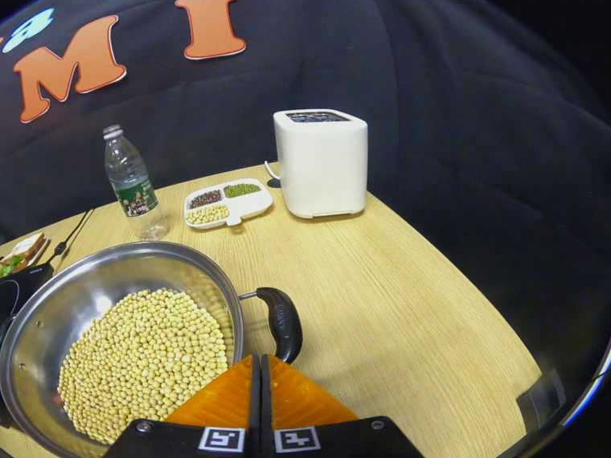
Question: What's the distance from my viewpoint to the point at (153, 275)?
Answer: 241 mm

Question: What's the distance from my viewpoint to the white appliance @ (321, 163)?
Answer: 338 mm

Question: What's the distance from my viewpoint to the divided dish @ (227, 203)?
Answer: 432 mm

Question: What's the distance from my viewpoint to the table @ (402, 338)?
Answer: 212 mm

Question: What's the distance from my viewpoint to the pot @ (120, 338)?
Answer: 188 mm

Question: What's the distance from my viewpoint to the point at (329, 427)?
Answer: 60 mm

